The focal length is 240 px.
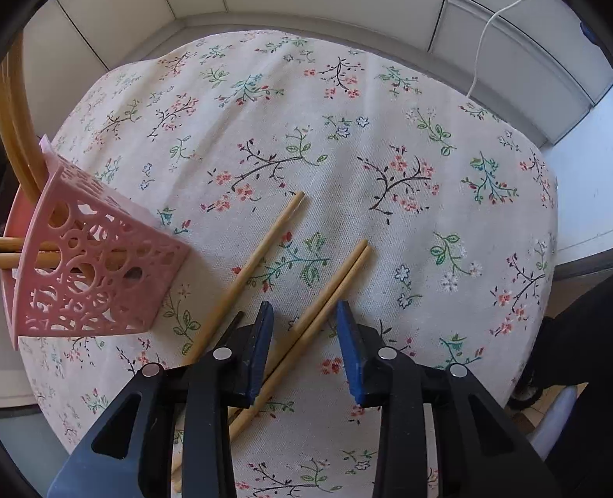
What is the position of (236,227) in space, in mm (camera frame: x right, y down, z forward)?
(-42, -13, 139)

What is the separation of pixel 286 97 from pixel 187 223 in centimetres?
11.9

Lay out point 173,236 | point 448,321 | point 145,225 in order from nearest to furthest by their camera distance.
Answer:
1. point 145,225
2. point 448,321
3. point 173,236

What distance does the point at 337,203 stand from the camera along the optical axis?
13.7cm

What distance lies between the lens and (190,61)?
0.190 meters

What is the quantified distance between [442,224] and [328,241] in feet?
0.237

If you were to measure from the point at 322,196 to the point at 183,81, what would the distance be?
200 mm

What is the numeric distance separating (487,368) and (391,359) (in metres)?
0.101

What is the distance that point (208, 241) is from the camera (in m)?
0.138

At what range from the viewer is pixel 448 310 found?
11.9 cm

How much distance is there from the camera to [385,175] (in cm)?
14.0

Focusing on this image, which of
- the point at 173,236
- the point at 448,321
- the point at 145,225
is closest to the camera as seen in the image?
the point at 145,225

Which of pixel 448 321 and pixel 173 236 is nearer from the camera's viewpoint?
pixel 448 321

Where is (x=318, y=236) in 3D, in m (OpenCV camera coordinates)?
(0.007, -0.007, 0.134)

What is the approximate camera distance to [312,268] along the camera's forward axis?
13.0 centimetres

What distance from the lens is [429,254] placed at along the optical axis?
0.419ft

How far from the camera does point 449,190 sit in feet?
0.443

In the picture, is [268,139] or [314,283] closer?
[314,283]

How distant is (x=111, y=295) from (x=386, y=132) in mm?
193

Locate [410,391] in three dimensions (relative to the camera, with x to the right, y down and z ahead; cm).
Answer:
(3.1, 4.2, 5.8)

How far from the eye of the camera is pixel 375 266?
12.9 centimetres

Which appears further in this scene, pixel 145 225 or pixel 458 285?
pixel 458 285

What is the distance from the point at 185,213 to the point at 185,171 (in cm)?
3.3
